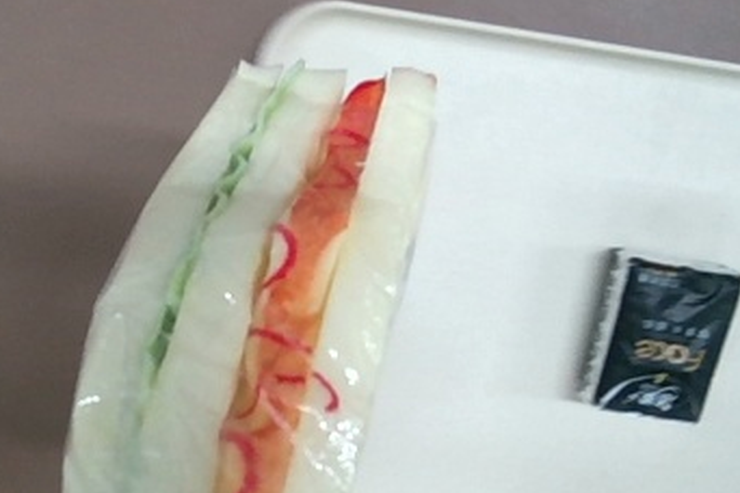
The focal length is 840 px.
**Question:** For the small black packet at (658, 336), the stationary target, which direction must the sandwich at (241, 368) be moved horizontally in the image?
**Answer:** right

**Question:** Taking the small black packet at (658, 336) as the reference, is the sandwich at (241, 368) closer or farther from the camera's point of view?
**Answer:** closer

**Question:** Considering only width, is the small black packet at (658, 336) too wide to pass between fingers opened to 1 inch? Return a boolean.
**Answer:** true

